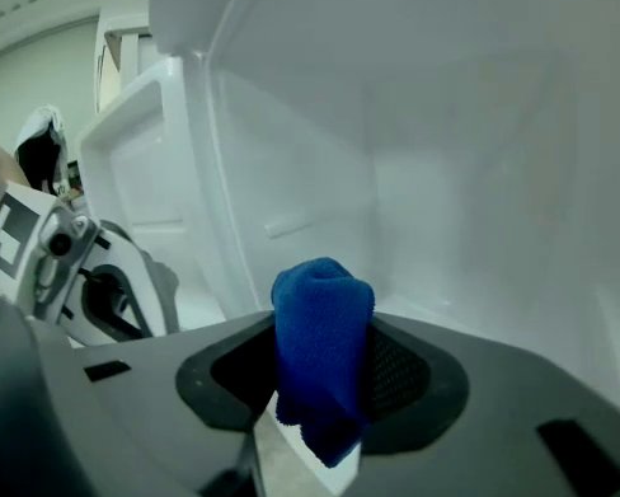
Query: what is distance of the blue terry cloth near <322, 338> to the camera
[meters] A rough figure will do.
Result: 0.09 m
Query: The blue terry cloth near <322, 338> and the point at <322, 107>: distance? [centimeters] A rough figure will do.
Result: 19 cm
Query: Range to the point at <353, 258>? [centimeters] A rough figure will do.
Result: 23 cm
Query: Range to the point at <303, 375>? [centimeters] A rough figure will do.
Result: 8 cm
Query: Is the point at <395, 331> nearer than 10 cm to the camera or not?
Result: yes
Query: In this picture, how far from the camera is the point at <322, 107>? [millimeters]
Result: 153 mm
